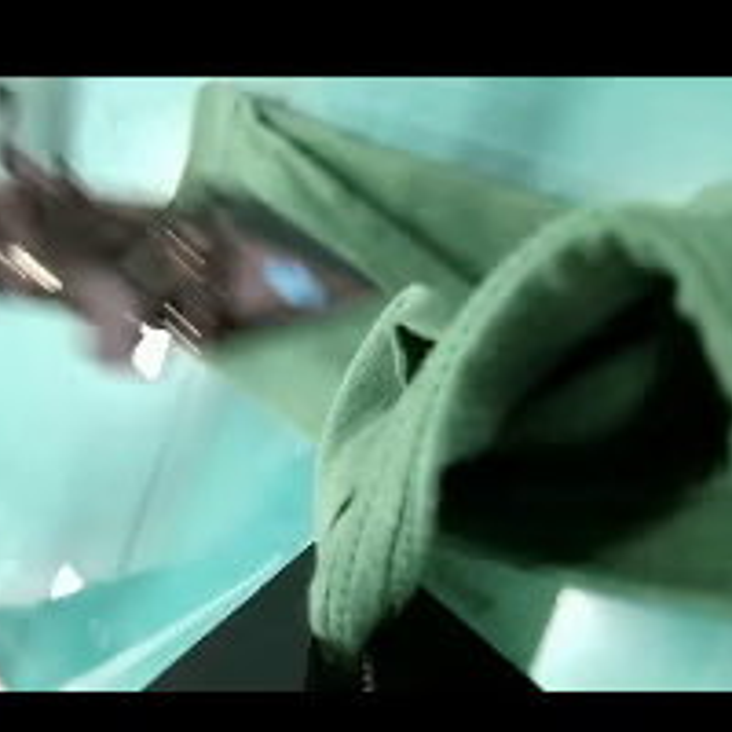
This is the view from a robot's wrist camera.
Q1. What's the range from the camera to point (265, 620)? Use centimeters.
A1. About 14.8 cm.

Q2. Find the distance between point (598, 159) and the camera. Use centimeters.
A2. 42.0 cm.

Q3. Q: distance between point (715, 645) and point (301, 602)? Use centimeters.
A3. They're about 30.4 cm apart.

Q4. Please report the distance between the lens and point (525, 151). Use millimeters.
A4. The depth is 439 mm.

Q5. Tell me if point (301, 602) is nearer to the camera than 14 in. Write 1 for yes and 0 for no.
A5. 1

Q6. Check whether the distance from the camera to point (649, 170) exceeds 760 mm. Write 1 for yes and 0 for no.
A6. 0

